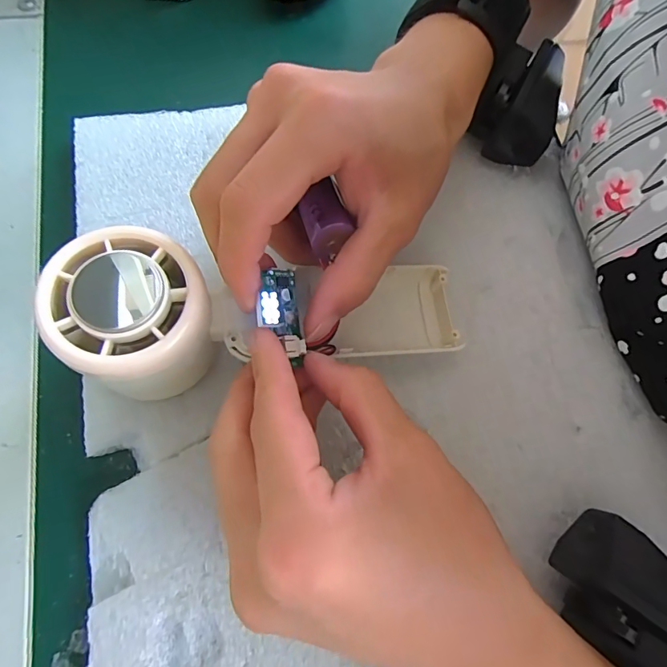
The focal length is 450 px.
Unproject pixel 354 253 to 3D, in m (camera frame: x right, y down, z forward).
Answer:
(0.008, -0.029, 0.164)

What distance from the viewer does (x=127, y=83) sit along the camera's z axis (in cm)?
29.4

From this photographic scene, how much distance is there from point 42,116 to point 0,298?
0.111 metres

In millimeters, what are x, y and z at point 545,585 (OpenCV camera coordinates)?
(87, 104, 184)

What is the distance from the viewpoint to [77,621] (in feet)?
0.581

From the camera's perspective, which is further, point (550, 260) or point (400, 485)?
point (550, 260)

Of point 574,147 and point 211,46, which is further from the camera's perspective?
point 211,46

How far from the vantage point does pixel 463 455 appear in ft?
0.661

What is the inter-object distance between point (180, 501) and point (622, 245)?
0.697 ft

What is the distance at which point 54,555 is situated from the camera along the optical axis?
182 millimetres

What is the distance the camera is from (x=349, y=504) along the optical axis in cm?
11.7

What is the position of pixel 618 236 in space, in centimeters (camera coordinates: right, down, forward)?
(12.1, -4.1, 19.0)

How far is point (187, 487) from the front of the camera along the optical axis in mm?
184

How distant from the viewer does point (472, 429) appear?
0.673 feet

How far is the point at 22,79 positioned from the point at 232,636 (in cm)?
31.3

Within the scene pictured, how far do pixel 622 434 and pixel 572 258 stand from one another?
3.45 inches

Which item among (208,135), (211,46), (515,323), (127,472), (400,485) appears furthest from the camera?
(211,46)

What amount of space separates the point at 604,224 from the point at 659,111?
0.147ft

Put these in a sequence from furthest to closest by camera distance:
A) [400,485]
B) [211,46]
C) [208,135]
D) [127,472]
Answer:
[211,46]
[208,135]
[127,472]
[400,485]

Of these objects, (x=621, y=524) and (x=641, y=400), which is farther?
(x=641, y=400)

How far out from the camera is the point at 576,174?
0.683 ft

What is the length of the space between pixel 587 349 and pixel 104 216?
244 millimetres

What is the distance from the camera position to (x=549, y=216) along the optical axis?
23.6cm
